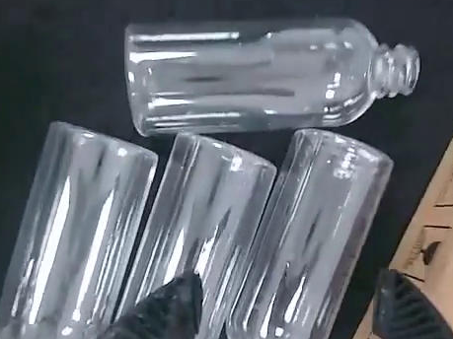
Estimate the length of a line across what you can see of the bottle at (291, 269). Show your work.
Physical size ≈ 4.0 cm
Edge pixels: (253, 255), (344, 289)
Size in the image = √((344 - 253)² + (289 - 255)²) = 97 px
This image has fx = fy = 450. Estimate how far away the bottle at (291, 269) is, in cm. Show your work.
Depth = focal length × physical size / size in the image = 450 × 4.0 / 97 = 18.6 cm
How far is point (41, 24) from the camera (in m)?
0.188
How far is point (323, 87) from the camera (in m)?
0.175
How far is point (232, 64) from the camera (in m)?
0.171
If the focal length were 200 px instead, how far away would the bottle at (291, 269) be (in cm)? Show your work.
Depth = focal length × physical size / size in the image = 200 × 4.0 / 97 = 8.2 cm
